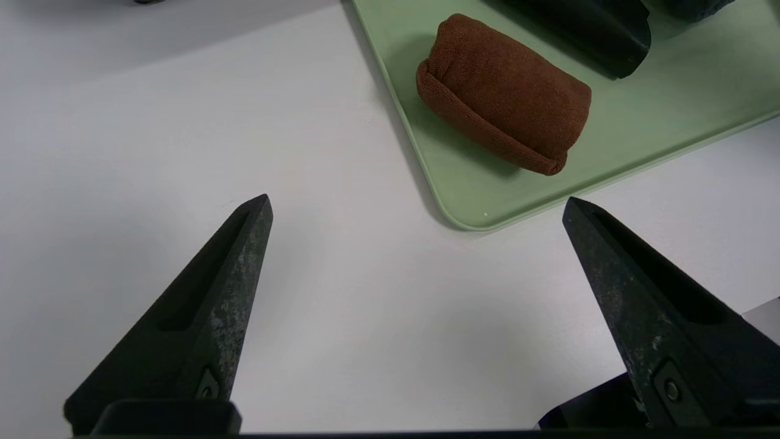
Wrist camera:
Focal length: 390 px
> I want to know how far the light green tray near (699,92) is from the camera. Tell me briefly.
The range from the camera to the light green tray near (699,92) is 33.9 cm.
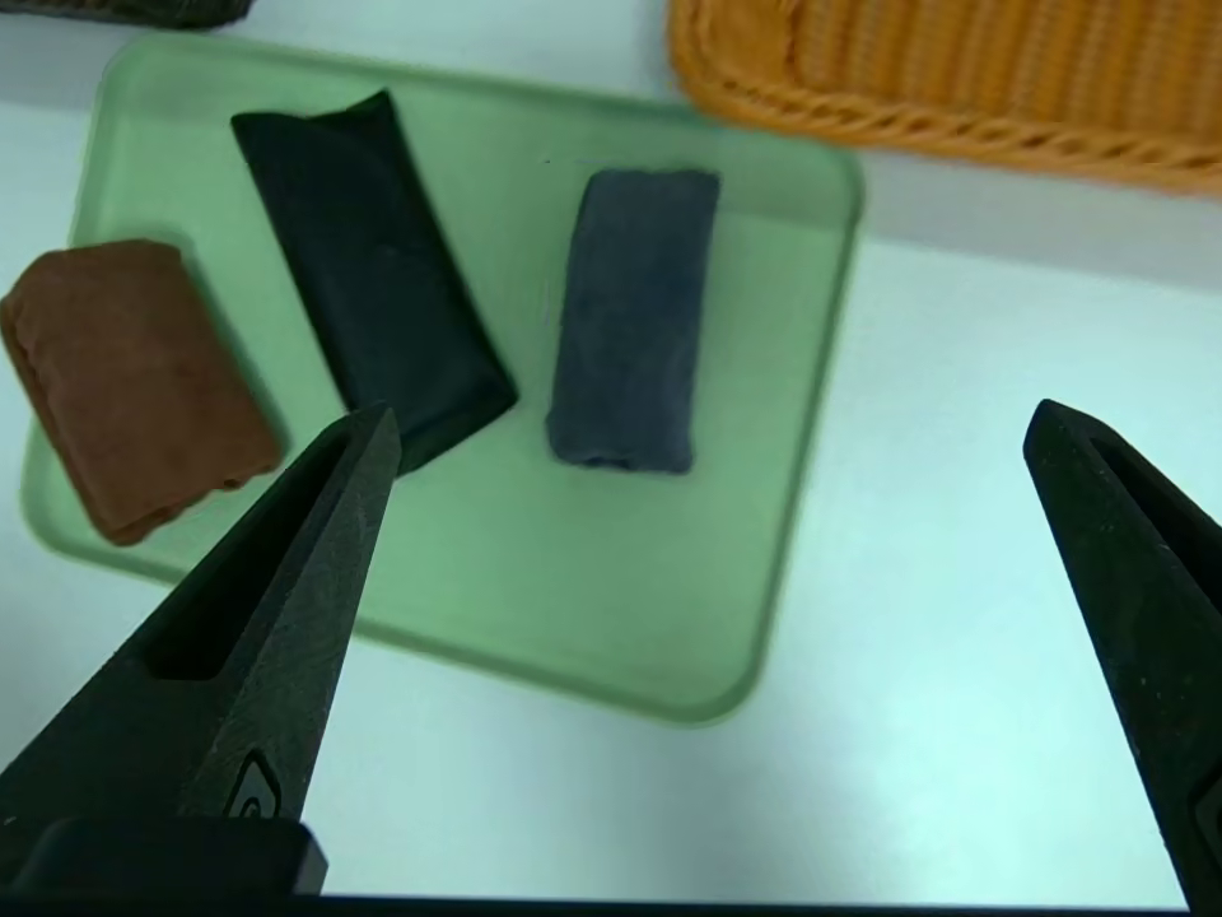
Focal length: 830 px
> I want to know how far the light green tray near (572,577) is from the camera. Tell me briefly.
The range from the camera to the light green tray near (572,577) is 38.5 cm.
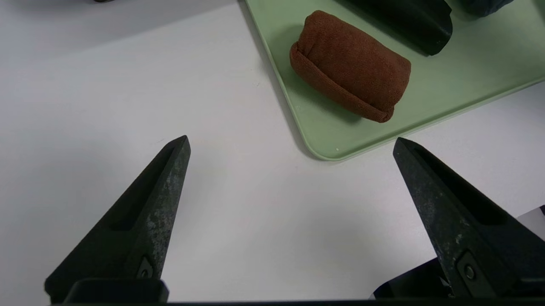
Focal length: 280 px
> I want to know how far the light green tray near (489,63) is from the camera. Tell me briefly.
The range from the camera to the light green tray near (489,63) is 34.3 cm.
